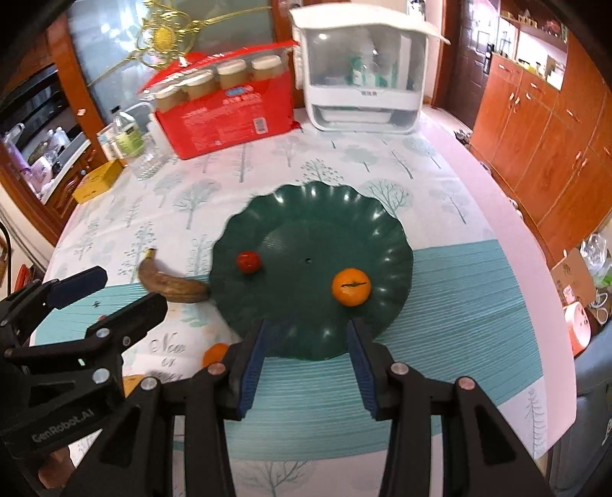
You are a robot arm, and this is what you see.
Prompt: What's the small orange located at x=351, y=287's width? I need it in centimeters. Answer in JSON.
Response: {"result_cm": 4.0}

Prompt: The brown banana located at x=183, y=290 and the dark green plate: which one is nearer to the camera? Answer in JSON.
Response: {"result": "brown banana"}

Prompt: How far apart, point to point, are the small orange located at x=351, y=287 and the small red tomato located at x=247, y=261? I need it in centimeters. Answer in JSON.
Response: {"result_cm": 12.3}

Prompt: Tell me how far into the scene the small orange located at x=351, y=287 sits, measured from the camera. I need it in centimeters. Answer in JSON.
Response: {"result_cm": 22.8}

